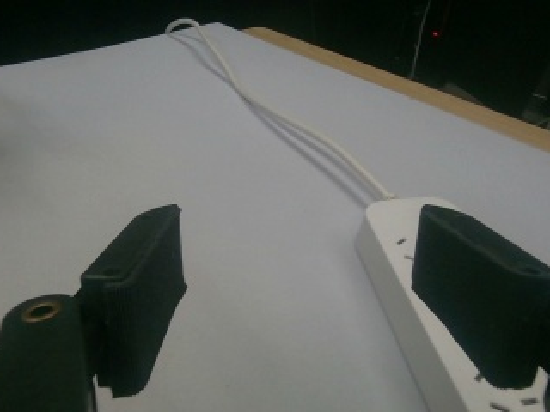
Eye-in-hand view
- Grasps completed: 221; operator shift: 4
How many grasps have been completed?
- 221 grasps
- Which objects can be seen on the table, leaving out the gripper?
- a white power strip and its cord
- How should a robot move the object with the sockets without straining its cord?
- Grip it by the sides of its body and leave some slack in the cord.
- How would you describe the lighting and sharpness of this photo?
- The photo is dim and a little soft, with a very dark background.
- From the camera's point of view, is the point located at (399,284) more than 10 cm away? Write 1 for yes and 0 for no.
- 1
